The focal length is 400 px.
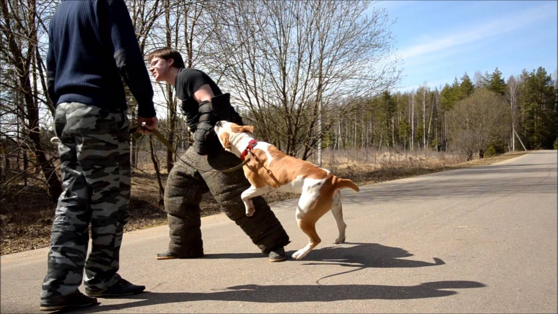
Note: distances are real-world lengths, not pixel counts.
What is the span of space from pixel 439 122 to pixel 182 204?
79661 mm

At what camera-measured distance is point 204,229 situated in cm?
600

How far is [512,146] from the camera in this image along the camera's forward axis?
120 ft

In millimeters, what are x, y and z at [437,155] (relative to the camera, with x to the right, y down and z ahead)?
(12740, -157, 31891)

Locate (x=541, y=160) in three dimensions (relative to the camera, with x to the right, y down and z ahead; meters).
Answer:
(5.21, 0.07, 7.91)

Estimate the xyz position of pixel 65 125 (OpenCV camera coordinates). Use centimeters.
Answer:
(-155, -23, 288)

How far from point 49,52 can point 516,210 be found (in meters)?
6.65

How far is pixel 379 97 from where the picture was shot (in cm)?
1530

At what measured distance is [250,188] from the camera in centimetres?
380

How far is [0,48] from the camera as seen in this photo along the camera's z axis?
22.5 ft

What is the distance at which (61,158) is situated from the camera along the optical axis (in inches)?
115

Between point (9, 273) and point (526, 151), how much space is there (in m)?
25.8

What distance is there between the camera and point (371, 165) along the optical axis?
19.8 metres

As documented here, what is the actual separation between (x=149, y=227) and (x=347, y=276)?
3930 millimetres

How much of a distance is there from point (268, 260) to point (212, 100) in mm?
1723

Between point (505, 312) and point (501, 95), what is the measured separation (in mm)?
48904

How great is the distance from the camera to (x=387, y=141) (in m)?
55.7

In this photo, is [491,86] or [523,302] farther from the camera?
[491,86]

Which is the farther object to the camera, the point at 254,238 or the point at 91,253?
the point at 254,238

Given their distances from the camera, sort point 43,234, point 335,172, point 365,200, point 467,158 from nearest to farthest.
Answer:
point 43,234
point 365,200
point 335,172
point 467,158

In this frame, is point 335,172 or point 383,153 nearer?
point 335,172

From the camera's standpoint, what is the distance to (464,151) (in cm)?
3603

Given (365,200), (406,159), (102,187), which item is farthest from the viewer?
(406,159)
